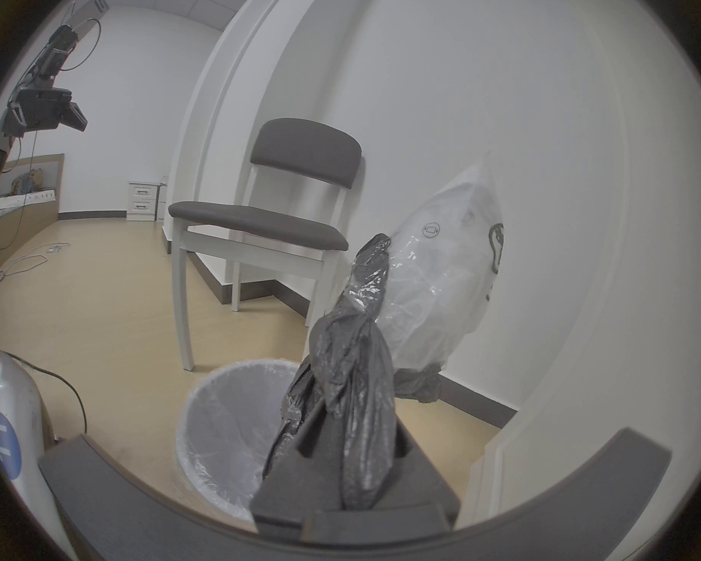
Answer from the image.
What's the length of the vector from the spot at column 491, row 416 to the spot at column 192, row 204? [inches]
40.5 inches
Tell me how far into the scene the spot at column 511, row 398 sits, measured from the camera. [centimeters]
46.6 centimeters
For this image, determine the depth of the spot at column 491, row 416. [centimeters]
49.4 centimeters
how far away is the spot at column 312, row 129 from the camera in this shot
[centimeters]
59.6 centimeters
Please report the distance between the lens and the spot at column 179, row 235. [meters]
0.324 meters
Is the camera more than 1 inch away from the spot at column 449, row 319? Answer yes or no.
yes
